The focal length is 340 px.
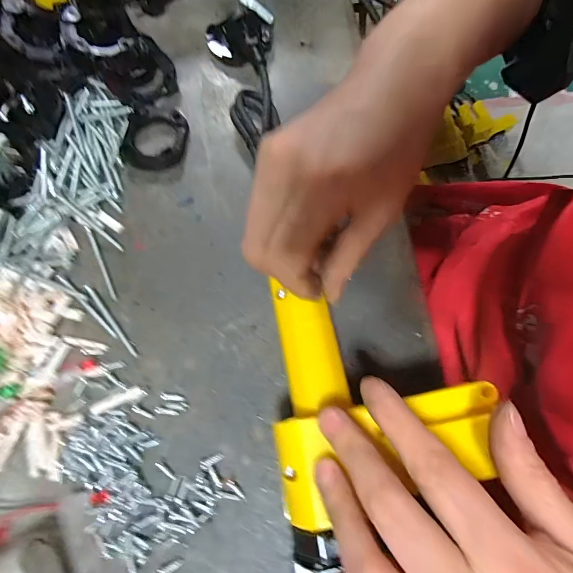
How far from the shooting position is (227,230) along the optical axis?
260 millimetres

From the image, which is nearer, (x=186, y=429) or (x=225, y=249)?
(x=186, y=429)

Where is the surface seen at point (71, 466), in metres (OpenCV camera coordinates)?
(-0.130, 0.108, 0.207)

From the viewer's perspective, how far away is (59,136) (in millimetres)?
279

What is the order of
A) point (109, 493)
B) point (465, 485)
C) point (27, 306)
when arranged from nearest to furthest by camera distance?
point (465, 485) → point (109, 493) → point (27, 306)

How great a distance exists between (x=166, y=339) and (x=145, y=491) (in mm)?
91

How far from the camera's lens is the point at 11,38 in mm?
279

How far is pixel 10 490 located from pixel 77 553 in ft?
0.184

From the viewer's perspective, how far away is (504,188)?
16.78 inches

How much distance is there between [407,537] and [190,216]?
0.234 meters

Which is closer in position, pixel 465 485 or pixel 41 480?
pixel 465 485

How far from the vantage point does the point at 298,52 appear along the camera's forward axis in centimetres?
31.9

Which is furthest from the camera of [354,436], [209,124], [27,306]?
[209,124]

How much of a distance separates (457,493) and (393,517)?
0.027 metres

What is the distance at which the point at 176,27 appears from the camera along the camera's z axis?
336mm

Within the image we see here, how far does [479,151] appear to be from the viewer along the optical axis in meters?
1.018

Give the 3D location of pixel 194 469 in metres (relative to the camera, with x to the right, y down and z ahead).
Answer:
(-0.056, 0.110, 0.208)

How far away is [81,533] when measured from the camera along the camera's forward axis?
0.197 m

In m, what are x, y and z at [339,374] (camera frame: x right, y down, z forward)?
(0.029, 0.049, 0.190)

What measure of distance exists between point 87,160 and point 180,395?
20.1 cm

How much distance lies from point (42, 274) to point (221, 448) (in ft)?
0.575

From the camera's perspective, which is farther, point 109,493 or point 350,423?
point 109,493

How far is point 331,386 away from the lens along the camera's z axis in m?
0.186
